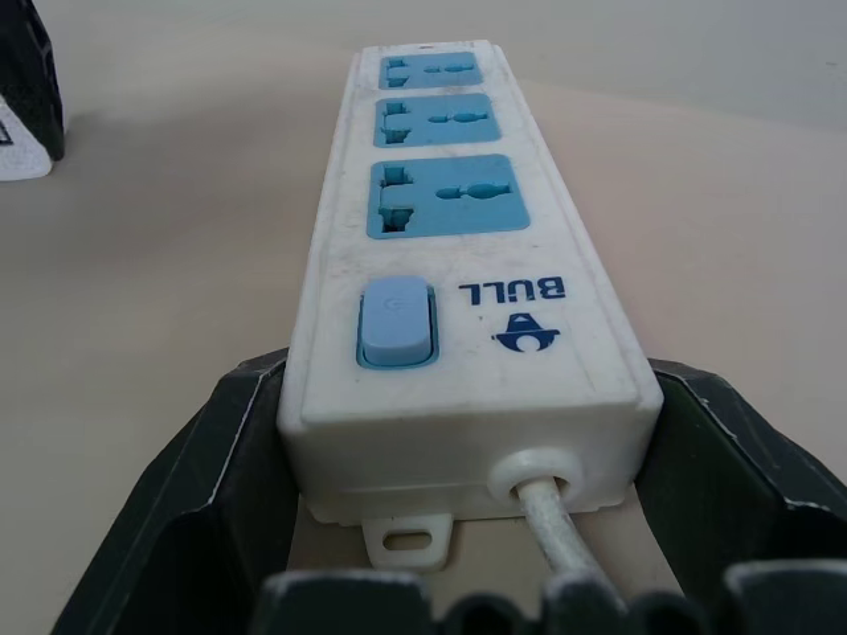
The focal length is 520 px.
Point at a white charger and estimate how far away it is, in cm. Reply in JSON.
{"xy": [469, 376], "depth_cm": 7.4}
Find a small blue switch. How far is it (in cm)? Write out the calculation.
Pixel: (395, 336)
Edge pixels: (361, 322), (429, 322)
Apparent size = 429 - 361 = 68 px
Physical size ≈ 1.0 cm
Distance = focal length · physical size / apparent size = 520 · 1.0 / 68 = 7.6 cm
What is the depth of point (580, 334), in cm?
7.9
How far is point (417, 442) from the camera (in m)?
0.074
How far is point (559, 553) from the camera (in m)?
0.072
